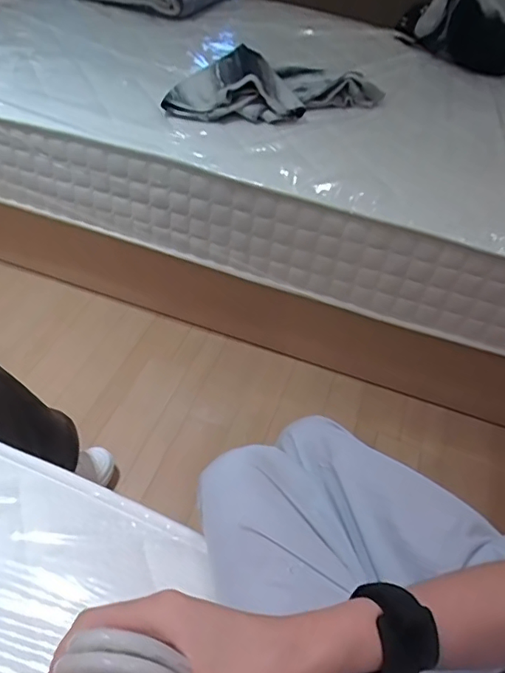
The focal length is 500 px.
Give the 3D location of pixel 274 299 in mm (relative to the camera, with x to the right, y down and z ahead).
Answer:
(51, -86, 1186)

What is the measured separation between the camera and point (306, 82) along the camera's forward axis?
1.258m

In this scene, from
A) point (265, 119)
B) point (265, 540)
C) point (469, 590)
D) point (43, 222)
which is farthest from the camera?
point (43, 222)

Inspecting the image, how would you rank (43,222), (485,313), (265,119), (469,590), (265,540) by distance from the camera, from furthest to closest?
(43,222), (265,119), (485,313), (265,540), (469,590)

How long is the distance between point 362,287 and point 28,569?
31.54 inches

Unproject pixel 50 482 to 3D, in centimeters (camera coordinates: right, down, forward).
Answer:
(-22.2, 16.0, 55.4)

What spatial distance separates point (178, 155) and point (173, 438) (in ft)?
2.005

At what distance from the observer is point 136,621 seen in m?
0.242

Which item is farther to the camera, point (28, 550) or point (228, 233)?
point (228, 233)

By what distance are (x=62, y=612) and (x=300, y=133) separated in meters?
1.009

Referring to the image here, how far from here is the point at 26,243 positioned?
4.502ft

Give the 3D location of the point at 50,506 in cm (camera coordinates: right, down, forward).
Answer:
(-21.3, 18.0, 53.2)

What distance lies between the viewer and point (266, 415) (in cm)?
124.1

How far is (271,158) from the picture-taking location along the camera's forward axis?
1.077 metres

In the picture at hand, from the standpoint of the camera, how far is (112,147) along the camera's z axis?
41.77 inches

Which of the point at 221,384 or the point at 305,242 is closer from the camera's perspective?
the point at 305,242

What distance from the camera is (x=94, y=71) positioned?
1266 mm

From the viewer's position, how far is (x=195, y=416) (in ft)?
3.845

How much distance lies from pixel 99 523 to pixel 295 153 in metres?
0.856

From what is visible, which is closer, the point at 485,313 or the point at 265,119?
the point at 485,313

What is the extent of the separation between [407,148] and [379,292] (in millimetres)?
349

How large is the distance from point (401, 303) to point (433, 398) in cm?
33.4

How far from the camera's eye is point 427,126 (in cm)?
121.4
